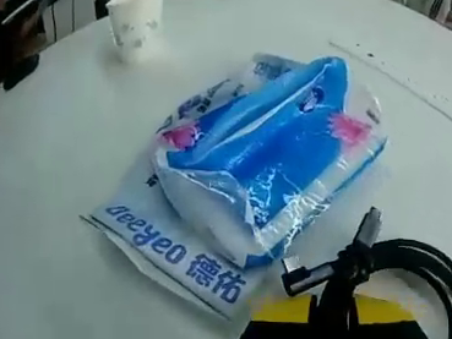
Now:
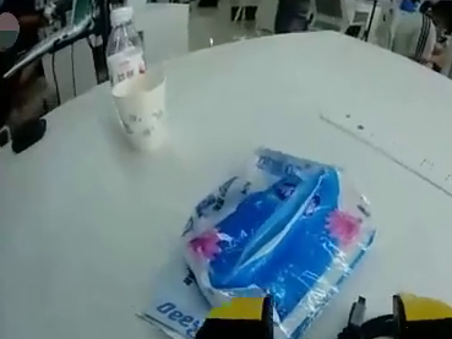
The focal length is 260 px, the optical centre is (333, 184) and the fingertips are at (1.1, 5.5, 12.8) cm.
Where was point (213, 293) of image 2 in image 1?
[168, 175]
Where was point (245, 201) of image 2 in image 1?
[234, 100]
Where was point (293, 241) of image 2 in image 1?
[285, 136]
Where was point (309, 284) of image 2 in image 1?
[300, 187]
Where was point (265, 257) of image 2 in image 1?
[246, 146]
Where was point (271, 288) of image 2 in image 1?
[252, 186]
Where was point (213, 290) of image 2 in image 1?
[169, 171]
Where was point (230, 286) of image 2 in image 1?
[194, 168]
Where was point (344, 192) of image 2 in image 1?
[353, 92]
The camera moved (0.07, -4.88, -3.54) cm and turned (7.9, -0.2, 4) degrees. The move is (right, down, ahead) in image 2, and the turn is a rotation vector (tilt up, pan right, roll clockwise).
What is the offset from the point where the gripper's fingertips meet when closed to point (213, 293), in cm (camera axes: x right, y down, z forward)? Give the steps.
Same point in image 1: (168, 175)
Lens distortion: too large to triangulate
Estimated depth ≈ 13.5 cm
Right of the camera ≈ -7.2 cm
Down from the camera ≈ 6.5 cm
From the fingertips = (right, down, depth) - fingertips = (-7.2, 6.5, 13.5) - (1.1, 5.5, 12.8) = (-8.3, 1.0, 0.7) cm
Between the fingers? no
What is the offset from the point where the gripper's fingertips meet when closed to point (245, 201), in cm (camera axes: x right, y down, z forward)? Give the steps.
Same point in image 1: (234, 100)
Lens distortion: too large to triangulate
Estimated depth ≈ 22.5 cm
Right of the camera ≈ -7.9 cm
Down from the camera ≈ 1.5 cm
From the fingertips = (right, down, depth) - fingertips = (-7.9, 1.5, 22.5) - (1.1, 5.5, 12.8) = (-9.0, -4.0, 9.7) cm
Between the fingers? no
